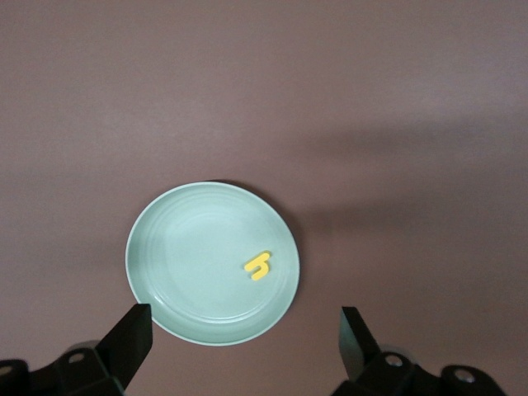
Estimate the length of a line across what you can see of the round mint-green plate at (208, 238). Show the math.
Physical size ≈ 19.8 cm
Edge pixels: (159, 197), (267, 330)
Size in the image = √((267 - 159)² + (330 - 197)²) = 171 px
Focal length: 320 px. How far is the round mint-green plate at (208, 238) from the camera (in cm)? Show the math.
Depth = focal length · physical size / size in the image = 320 · 19.8 / 171 = 37.1 cm
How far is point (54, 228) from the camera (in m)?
0.391
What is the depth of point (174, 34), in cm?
33.9
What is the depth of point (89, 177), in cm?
37.6
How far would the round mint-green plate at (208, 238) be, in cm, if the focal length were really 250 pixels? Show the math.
Depth = focal length · physical size / size in the image = 250 · 19.8 / 171 = 28.9 cm
